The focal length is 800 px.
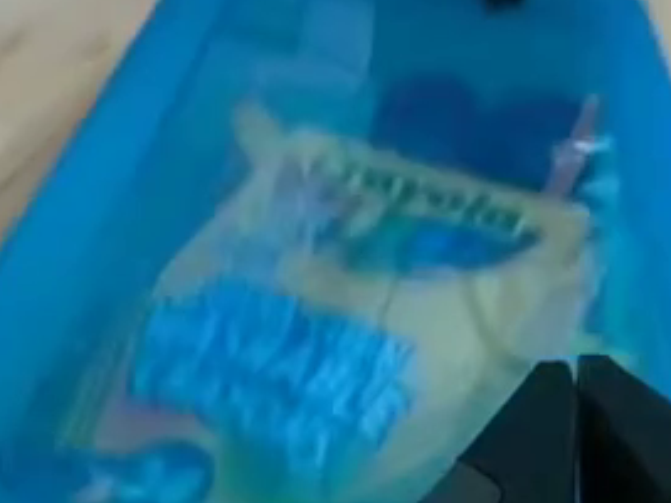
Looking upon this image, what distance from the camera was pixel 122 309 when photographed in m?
0.192

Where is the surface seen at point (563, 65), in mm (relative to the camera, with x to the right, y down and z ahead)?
(68, -56, 232)

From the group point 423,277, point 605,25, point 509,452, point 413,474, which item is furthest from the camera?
point 605,25

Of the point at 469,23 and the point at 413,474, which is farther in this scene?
the point at 469,23

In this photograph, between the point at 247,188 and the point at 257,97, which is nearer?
the point at 247,188

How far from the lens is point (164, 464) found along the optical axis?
0.548 feet

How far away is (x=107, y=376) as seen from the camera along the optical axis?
181mm

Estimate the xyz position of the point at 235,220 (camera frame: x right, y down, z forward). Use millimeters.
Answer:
(-24, -8, 209)

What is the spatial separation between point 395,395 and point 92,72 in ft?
0.573

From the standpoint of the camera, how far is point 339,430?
0.551 feet

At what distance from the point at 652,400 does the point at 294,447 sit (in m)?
0.096

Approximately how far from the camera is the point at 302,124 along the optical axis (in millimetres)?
232

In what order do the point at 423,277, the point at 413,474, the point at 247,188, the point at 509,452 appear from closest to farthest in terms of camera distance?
the point at 509,452, the point at 413,474, the point at 423,277, the point at 247,188

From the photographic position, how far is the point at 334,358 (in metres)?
0.179

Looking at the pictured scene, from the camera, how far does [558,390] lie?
0.296ft

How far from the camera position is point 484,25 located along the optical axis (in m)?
0.241

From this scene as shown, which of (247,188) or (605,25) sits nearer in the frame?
(247,188)

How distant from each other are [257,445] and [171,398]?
0.022 metres

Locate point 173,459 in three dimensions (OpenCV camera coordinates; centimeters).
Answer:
(-3.1, 4.1, 16.8)

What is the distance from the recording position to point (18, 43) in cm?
30.1

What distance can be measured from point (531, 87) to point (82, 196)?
0.409 ft

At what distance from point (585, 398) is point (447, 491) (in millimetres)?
28
